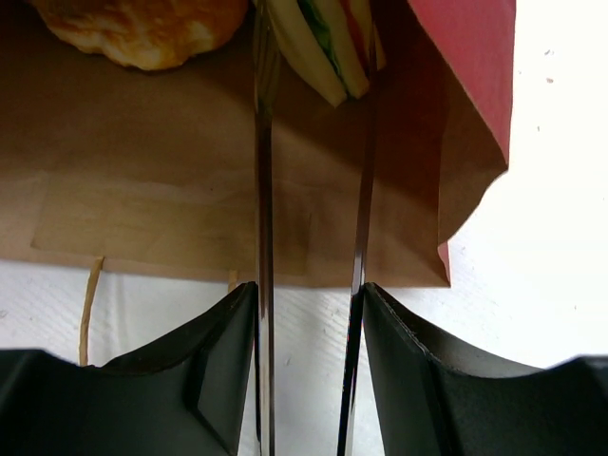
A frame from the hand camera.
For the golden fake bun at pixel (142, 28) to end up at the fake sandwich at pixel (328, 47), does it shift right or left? right
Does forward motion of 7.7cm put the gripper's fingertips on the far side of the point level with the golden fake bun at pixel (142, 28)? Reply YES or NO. NO.
